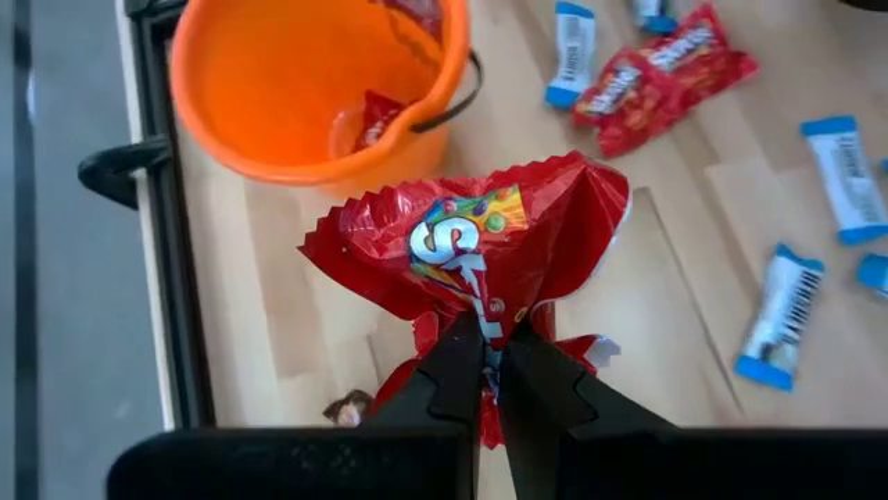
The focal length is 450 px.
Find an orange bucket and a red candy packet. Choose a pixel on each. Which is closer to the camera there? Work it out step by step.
Orange bucket: at (279, 63), depth ≈ 31.8 cm
Red candy packet: at (486, 245), depth ≈ 8.5 cm
Comparison: 8.5 < 31.8
Closer: red candy packet
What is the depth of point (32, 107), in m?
1.541
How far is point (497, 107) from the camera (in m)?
0.365
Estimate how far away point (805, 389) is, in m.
0.290
